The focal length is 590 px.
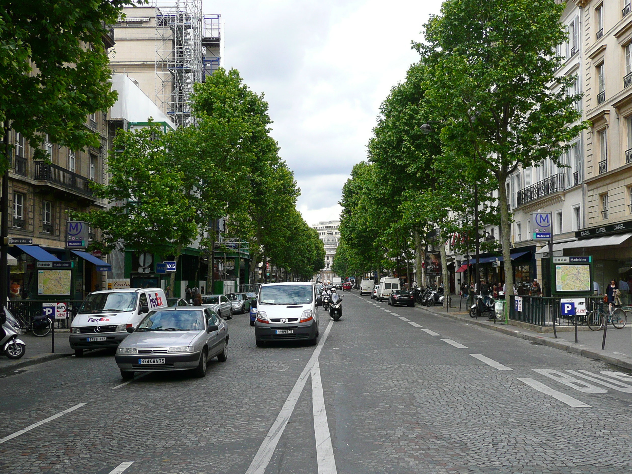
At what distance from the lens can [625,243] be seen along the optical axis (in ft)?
90.9

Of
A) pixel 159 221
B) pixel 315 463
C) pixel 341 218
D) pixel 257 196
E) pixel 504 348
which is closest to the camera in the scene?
pixel 315 463

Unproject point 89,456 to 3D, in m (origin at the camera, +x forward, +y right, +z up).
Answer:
(6.06, -2.31, -2.24)

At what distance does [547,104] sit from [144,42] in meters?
40.6

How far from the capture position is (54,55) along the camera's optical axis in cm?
1117

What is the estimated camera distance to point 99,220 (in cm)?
2713

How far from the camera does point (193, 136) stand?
33240 mm

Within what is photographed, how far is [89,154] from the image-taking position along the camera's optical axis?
33447 millimetres

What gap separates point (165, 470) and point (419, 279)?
44086 millimetres

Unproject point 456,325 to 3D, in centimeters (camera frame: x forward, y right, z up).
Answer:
(2450, 591, -370)

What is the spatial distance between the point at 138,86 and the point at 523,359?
145 ft

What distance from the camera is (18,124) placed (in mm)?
11305

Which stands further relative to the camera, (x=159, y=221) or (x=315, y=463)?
(x=159, y=221)

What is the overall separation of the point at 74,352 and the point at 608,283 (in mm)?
25812

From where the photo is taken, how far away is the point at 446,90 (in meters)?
24.2

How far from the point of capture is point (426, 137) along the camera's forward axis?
35.1 m

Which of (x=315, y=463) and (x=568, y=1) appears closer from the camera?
(x=315, y=463)

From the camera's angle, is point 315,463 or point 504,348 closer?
point 315,463

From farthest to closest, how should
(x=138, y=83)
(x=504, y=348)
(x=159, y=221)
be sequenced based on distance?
1. (x=138, y=83)
2. (x=159, y=221)
3. (x=504, y=348)

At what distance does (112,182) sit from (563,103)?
20.0m

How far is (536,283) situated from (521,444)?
2284 centimetres

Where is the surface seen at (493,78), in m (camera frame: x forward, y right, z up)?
(23.29, 7.10, 6.34)

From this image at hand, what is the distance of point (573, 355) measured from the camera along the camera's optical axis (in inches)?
561
